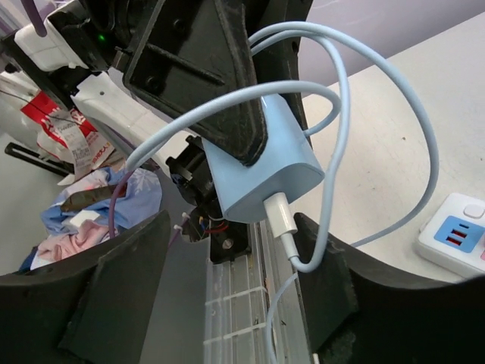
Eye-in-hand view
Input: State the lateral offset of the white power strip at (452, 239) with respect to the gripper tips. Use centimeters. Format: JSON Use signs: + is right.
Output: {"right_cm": 21.9}
